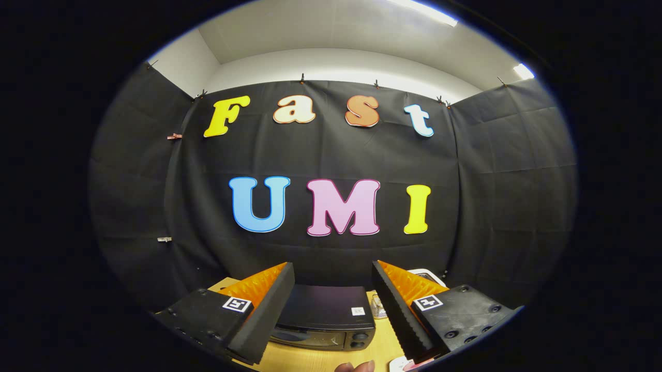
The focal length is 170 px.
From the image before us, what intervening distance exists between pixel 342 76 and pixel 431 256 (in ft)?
4.74

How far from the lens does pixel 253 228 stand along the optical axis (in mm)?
766

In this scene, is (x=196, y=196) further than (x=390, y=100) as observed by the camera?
No

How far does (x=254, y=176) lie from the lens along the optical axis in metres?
0.78

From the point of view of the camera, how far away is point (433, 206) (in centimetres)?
86.0

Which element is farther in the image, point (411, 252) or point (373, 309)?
point (411, 252)

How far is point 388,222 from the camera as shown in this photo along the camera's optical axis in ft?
2.71

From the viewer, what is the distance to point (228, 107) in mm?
791

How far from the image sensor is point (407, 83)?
3.085ft

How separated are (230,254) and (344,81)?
53.93 inches

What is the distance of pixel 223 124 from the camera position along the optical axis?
782 millimetres

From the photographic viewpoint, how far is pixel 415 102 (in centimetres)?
91.1

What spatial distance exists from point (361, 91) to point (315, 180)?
70.9cm

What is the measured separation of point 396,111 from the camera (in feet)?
2.91

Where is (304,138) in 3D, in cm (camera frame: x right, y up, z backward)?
(-16.0, 31.9, -82.1)

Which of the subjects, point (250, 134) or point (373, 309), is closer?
point (373, 309)

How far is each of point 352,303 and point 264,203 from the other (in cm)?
63.9

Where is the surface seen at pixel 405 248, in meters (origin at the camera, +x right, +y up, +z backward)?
(0.379, -0.346, -0.823)

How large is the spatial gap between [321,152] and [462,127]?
1006mm

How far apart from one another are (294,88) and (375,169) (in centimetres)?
76.6

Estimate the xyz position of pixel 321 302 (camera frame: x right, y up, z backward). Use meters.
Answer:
(-0.037, -0.348, -0.374)
